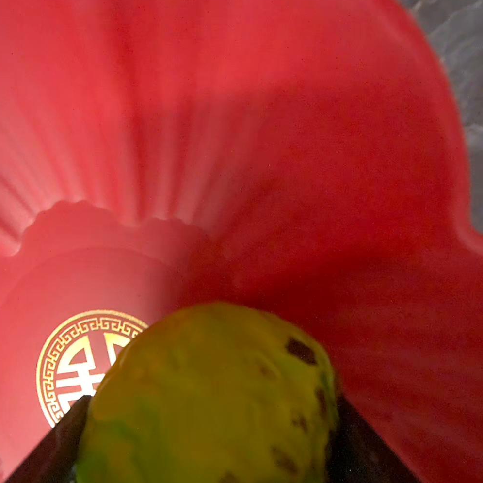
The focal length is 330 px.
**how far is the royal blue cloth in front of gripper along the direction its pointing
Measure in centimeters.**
I don't see the royal blue cloth anywhere in the frame.

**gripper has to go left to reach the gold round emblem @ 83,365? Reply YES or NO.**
YES.

